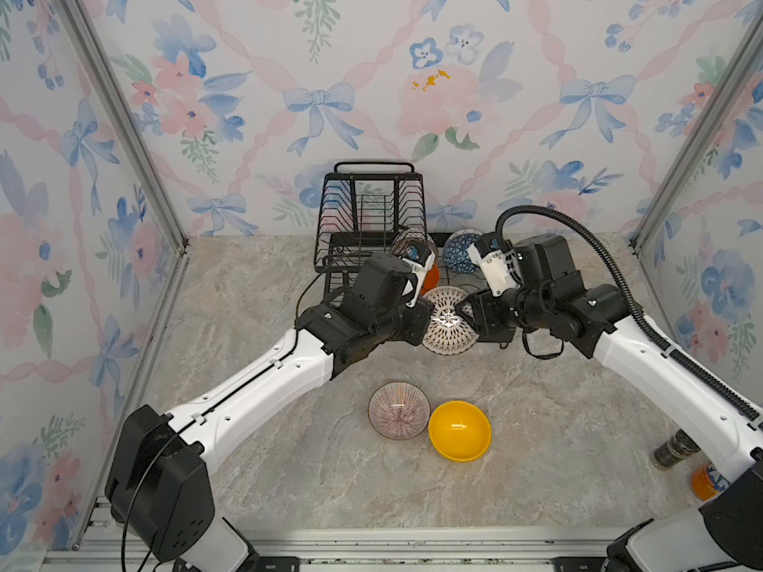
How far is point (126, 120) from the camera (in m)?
0.97
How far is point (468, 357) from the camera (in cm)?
102.2
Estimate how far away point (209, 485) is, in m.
0.44
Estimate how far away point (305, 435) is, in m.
0.91
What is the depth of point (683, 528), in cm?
54.7
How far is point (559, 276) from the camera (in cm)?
60.6
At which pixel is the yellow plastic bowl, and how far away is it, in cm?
(460, 430), 87.8 cm
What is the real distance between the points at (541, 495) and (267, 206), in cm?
86.7
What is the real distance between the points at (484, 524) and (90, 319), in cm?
79.8
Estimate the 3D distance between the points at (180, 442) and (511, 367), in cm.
73.0
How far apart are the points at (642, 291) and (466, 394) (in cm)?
51.9
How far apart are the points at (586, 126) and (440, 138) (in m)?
0.31
